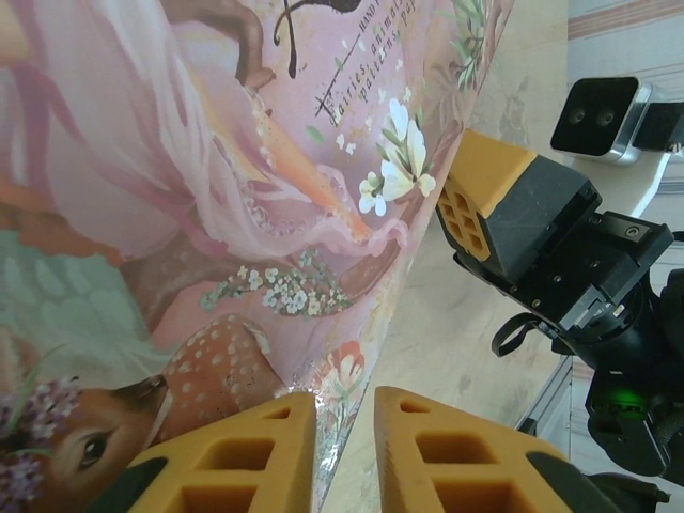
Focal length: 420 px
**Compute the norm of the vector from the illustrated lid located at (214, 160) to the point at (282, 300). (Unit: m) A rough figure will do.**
0.03 m

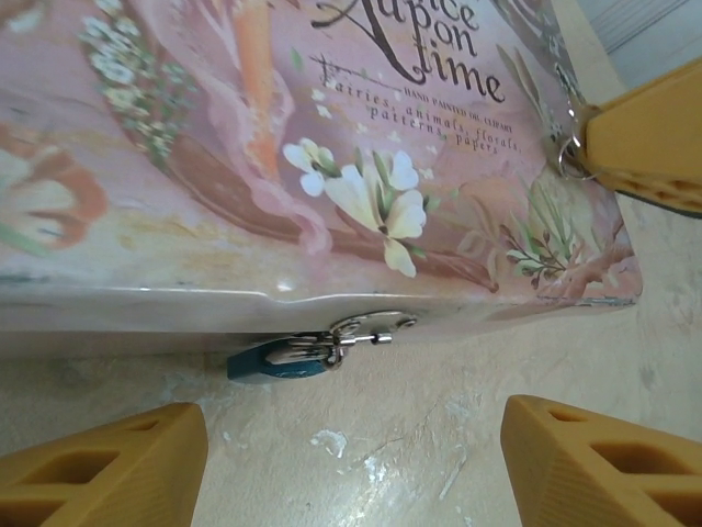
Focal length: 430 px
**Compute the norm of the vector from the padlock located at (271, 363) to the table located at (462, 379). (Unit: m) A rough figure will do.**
0.13 m

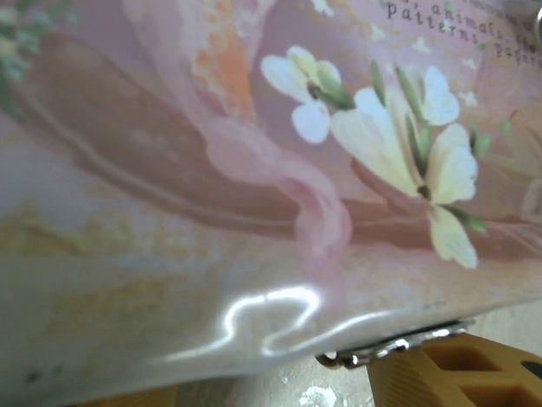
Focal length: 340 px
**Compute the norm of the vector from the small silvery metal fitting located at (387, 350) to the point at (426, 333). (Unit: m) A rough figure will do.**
0.01 m

